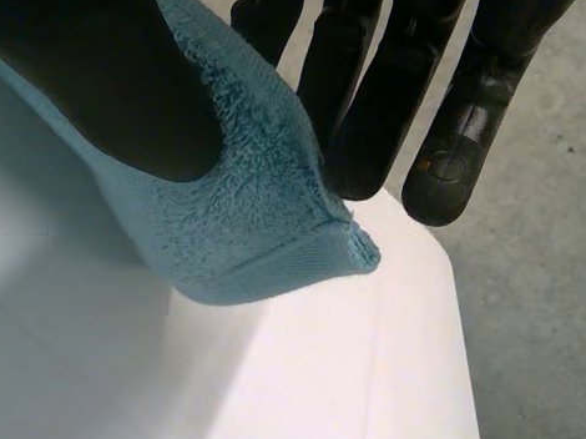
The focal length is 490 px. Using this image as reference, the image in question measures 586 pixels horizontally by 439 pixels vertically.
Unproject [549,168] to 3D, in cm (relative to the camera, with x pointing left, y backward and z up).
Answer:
(-34.0, -65.5, 6.7)

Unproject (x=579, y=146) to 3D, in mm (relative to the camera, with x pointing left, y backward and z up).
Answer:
(-370, -636, 94)

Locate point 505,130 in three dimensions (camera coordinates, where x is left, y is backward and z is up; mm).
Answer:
(-279, -646, 117)

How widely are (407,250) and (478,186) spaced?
17.0 cm

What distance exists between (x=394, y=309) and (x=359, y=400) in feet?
0.48

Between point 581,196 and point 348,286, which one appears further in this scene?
point 581,196

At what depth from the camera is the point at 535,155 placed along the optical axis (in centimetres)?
65.1

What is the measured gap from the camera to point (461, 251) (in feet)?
2.39

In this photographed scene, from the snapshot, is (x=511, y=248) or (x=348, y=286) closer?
(x=348, y=286)

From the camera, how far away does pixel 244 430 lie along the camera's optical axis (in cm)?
24.6

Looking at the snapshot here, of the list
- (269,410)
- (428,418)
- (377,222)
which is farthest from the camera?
(377,222)

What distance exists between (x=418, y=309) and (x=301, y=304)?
186mm

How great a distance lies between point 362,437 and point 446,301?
0.31 meters

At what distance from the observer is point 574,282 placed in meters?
0.71

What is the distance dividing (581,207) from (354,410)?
515 mm

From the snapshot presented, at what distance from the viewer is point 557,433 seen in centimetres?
82.2

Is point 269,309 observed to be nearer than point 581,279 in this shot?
Yes

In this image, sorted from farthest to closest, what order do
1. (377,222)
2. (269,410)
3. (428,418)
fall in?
(377,222) > (428,418) > (269,410)

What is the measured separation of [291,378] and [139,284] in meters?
0.11

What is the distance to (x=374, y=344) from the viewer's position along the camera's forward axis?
0.39m

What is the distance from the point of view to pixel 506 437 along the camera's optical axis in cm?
84.9

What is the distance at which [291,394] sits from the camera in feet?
0.94

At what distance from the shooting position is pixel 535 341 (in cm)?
76.1
